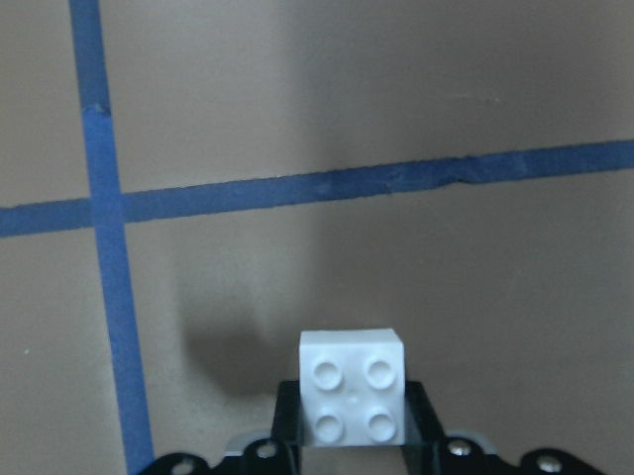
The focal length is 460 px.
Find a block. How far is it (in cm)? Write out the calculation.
Position in the image: (351, 368)
Edge pixels: (350, 330), (354, 445)
Apparent span = √((354 - 350)² + (445 - 330)²) = 115 px
Actual span ≈ 3.6 cm
Distance = focal length · actual span / apparent span = 460 · 3.6 / 115 = 14.4 cm
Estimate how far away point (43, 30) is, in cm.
15.9
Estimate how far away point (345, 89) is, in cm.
16.1
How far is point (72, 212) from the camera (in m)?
0.162
